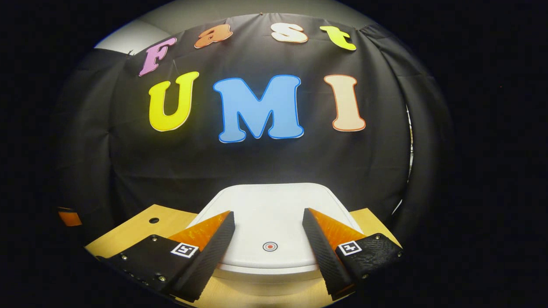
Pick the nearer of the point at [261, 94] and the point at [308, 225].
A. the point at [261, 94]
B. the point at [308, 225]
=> B. the point at [308, 225]
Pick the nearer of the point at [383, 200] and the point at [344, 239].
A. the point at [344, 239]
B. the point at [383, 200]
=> A. the point at [344, 239]
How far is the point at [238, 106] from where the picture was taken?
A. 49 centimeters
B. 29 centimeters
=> A. 49 centimeters
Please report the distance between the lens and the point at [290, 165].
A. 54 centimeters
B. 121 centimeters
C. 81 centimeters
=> A. 54 centimeters
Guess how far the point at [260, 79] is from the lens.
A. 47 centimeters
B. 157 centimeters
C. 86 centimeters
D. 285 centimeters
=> A. 47 centimeters
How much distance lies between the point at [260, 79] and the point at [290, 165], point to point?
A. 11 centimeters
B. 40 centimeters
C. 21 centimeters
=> B. 40 centimeters
